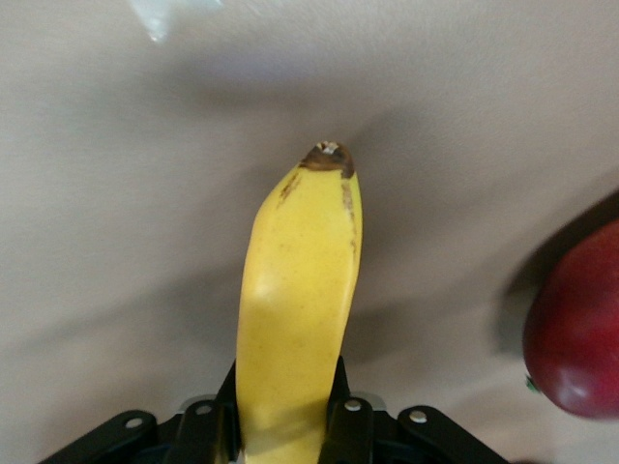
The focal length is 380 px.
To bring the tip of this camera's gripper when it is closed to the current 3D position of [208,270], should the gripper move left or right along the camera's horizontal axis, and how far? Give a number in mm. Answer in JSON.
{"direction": "left", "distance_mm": 31}

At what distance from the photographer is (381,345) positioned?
17.8cm

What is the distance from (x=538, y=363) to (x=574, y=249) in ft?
0.15

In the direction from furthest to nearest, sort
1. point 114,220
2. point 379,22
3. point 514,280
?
1. point 514,280
2. point 114,220
3. point 379,22

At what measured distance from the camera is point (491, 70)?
0.12 meters

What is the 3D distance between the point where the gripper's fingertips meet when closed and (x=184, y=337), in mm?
49

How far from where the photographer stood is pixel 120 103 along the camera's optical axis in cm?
11.9

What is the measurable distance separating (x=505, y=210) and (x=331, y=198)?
0.09m

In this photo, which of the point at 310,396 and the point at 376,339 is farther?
the point at 376,339

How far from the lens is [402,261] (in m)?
0.16

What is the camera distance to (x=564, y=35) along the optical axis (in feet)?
0.40

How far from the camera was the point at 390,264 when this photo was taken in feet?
0.52

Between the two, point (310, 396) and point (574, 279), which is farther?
point (574, 279)

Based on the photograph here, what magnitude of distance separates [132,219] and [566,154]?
0.540ft

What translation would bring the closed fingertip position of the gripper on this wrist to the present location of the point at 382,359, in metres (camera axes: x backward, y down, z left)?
(-0.017, -0.003, -0.044)

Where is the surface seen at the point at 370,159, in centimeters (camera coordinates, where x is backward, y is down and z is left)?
(-13.5, -2.8, -2.1)

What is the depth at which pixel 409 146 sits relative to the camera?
0.441ft

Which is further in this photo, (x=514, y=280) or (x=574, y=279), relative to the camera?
(x=514, y=280)

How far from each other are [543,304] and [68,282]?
0.613 feet

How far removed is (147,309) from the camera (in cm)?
15.6

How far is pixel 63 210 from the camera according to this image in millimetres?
133

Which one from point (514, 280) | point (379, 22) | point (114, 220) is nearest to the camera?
point (379, 22)

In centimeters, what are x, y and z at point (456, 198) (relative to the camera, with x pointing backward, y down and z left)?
(-14.6, -1.5, -5.6)

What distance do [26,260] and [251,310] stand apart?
0.10m

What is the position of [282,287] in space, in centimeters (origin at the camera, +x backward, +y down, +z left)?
(-10.3, 1.4, 0.8)

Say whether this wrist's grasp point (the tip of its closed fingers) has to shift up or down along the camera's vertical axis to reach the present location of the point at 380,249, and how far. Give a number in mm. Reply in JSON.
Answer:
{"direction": "up", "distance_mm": 57}

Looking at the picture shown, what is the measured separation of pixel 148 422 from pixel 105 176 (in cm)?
8.2
